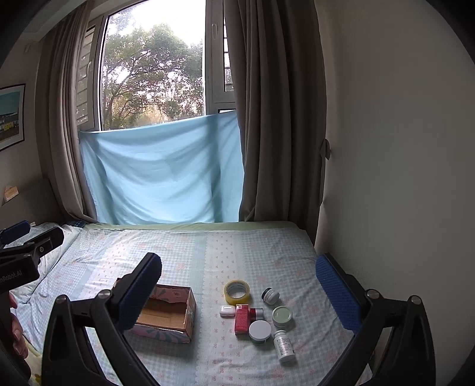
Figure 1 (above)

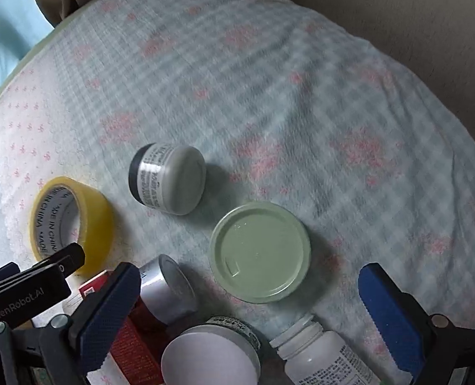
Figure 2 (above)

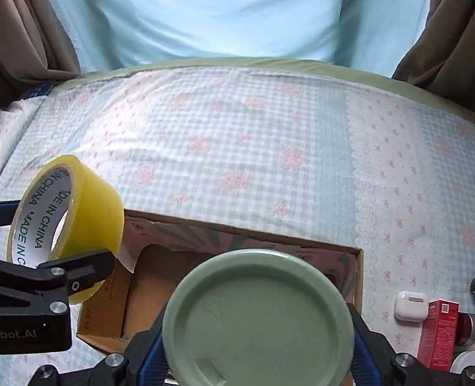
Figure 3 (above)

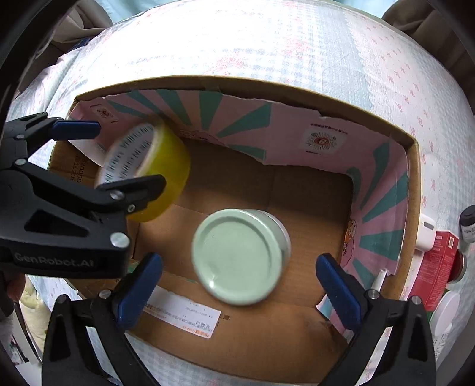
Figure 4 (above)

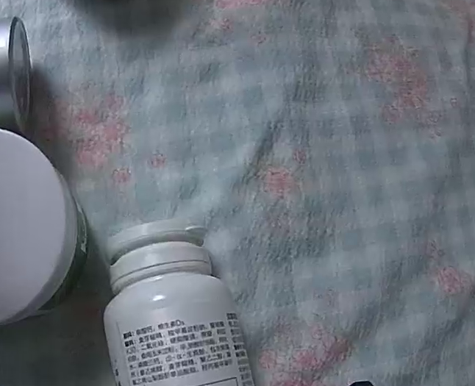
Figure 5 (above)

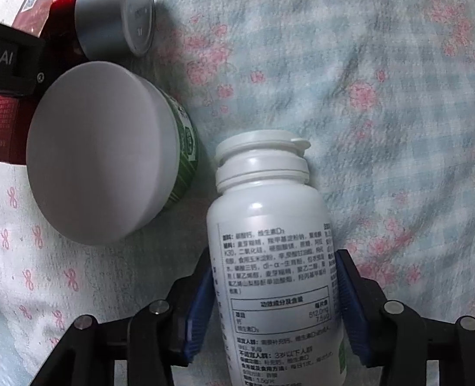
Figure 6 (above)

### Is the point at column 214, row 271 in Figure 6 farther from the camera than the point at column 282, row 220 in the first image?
No.

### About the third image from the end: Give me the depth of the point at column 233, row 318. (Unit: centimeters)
12.3 centimetres.

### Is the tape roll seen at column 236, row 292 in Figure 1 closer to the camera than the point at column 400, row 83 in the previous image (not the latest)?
No.

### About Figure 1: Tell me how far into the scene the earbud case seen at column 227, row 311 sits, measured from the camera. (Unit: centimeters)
55.8 centimetres.

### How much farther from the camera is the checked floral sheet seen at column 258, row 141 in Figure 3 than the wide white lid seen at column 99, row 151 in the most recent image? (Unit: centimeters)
39.4 centimetres.

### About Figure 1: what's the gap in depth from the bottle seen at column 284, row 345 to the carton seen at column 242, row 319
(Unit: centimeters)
10.9 centimetres.

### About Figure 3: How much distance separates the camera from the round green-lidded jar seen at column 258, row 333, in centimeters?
7.8 centimetres.

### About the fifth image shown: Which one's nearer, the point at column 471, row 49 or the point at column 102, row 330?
The point at column 102, row 330.

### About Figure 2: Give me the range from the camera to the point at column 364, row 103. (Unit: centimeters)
21.5 centimetres.

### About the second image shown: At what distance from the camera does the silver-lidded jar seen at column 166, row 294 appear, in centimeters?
16.5 centimetres.

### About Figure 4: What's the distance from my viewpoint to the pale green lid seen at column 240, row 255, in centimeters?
13.2 centimetres.

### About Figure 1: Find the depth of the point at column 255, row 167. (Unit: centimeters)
95.2 centimetres.

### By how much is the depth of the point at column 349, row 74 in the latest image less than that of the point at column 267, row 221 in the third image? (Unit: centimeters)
27.6 centimetres.

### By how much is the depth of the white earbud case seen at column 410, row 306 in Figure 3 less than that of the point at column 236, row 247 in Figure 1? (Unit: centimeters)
60.2 centimetres.

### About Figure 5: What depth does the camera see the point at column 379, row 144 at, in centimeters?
21.7 centimetres.

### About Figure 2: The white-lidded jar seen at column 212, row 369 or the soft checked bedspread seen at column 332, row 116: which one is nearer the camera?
The white-lidded jar.

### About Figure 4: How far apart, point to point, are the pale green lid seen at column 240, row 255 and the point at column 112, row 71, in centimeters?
44.3 centimetres.

